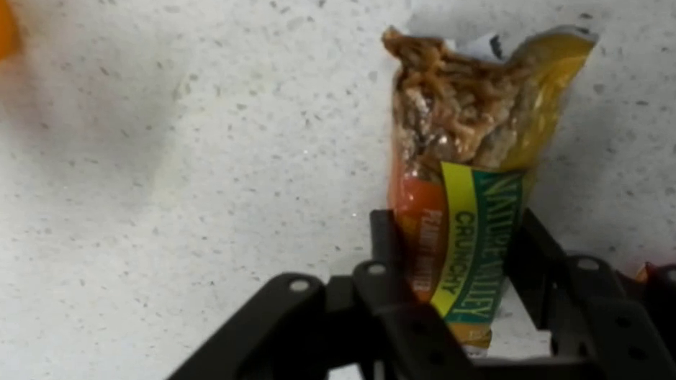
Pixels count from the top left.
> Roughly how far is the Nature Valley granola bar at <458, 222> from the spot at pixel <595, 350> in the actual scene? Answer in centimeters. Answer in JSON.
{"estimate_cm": 6.0}
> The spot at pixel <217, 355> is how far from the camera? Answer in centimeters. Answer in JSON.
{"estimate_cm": 9.7}
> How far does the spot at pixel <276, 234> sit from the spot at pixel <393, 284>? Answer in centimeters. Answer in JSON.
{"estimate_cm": 9.2}
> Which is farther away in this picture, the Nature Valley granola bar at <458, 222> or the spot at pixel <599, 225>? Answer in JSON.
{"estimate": "spot at pixel <599, 225>"}
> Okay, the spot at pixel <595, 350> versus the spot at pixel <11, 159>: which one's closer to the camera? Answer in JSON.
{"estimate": "spot at pixel <595, 350>"}
